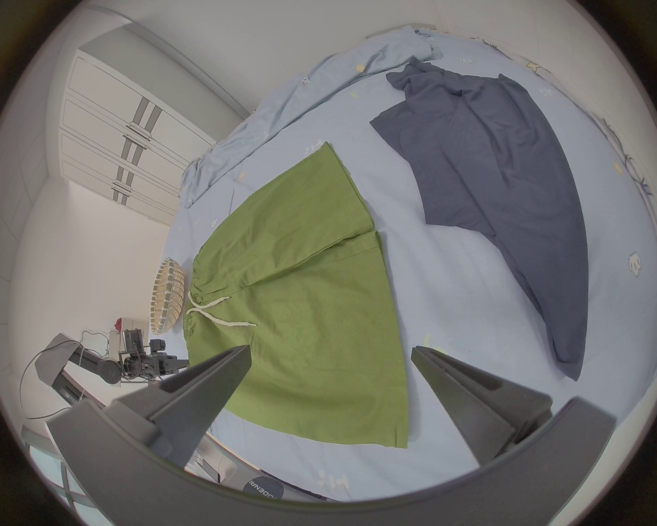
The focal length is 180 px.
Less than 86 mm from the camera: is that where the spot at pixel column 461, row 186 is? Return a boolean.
False
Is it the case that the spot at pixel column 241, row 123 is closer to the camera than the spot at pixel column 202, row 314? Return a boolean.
False
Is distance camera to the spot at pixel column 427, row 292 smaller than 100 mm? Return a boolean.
False
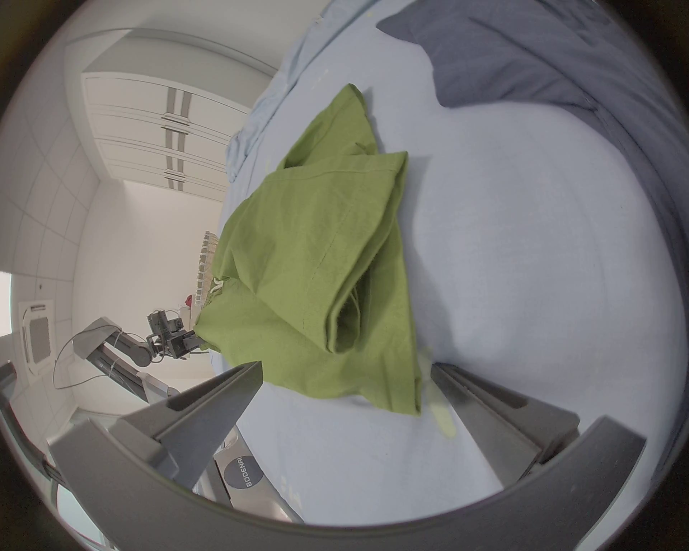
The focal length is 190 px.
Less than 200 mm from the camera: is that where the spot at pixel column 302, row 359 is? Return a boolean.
True
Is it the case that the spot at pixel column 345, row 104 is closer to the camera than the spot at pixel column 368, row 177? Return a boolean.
False
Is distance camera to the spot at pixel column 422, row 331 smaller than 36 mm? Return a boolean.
False
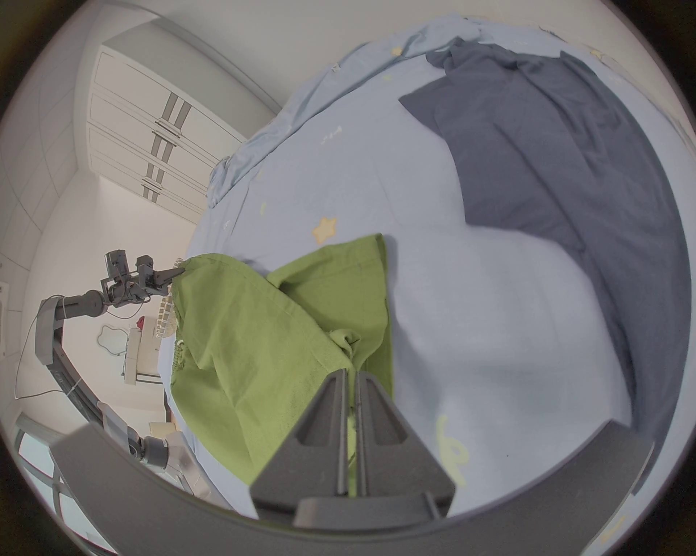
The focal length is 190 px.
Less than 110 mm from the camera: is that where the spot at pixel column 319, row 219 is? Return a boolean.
False
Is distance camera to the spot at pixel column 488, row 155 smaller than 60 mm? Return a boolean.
False
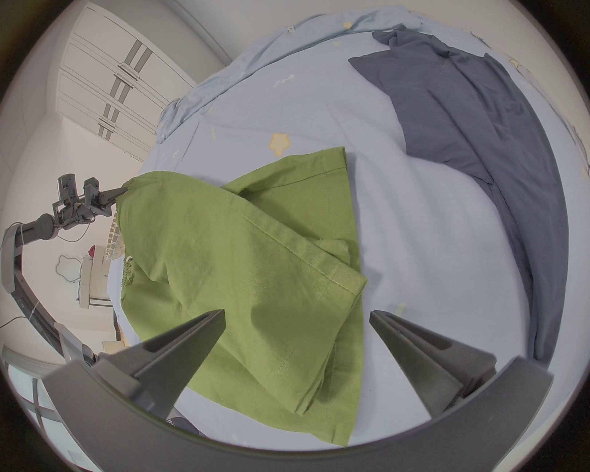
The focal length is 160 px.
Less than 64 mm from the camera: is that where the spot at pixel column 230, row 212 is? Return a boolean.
False
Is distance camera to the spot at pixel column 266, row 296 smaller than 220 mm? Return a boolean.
True
